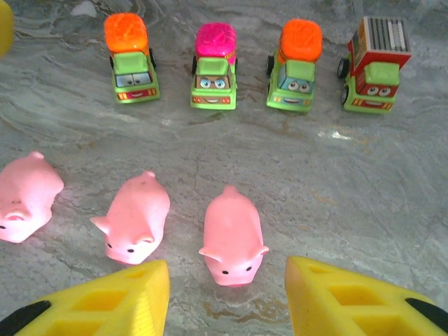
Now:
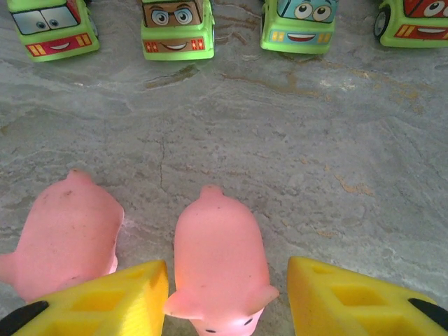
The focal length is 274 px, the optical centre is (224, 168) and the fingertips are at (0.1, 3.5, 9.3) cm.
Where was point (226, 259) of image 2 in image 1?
[238, 228]
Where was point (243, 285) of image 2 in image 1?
[247, 244]
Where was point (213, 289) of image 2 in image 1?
[229, 245]
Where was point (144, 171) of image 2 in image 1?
[184, 178]
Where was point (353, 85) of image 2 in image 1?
[325, 133]
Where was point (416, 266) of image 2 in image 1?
[362, 253]
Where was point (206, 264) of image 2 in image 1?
[225, 230]
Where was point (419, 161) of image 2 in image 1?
[367, 185]
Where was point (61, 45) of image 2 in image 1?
[137, 94]
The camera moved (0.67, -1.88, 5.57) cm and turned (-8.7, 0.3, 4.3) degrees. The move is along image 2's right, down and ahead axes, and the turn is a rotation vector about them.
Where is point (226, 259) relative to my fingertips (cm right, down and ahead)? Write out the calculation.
Same point in image 1: (238, 228)
Lens distortion: small
Corrected for the turn = (238, 228) rotated by (8.7, -0.3, -4.3) degrees = (239, 184)
Parallax in y = 184 - 259 = -75 px
Pixels from centre = 184 - 168 = 16 px
Depth = (focal length * move down - pixels from centre * move ahead) / parallax = (274 * (-1.88) - 16 * 5.57) / (-75) = (-515.12 - 89.12) / (-75) = -604.24 / (-75) = 8.1 cm
Right of the camera = (x - centre x) * depth / focal length = (226 - 224) * 8.1 / 274 = 0.1 cm
Down from the camera = (y - centre y) * depth / focal length = (259 - 168) * 8.1 / 274 = 2.7 cm
From the fingertips = (right, down, depth) - fingertips = (0.1, 2.7, 8.1) - (0.1, 3.5, 9.3) = (0.0, -0.8, -1.2) cm
Between the fingers? maybe
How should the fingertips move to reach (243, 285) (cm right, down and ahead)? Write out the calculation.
Same point in image 1: (247, 244)
Lens distortion: small
Corrected for the turn = (247, 244) rotated by (8.7, -0.3, -4.3) degrees = (249, 199)
Parallax in y = 199 - 285 = -86 px
Pixels from centre = 199 - 168 = 31 px
Depth = (focal length * move down - pixels from centre * move ahead) / parallax = (274 * (-1.88) - 31 * 5.57) / (-86) = (-515.12 - 172.67) / (-86) = -687.79 / (-86) = 8.0 cm
Right of the camera = (x - centre x) * depth / focal length = (243 - 224) * 8.0 / 274 = 0.6 cm
Down from the camera = (y - centre y) * depth / focal length = (285 - 168) * 8.0 / 274 = 3.4 cm
From the fingertips = (right, down, depth) - fingertips = (0.6, 3.4, 8.0) - (0.1, 3.5, 9.3) = (0.5, -0.1, -1.3) cm
Between the fingers? yes
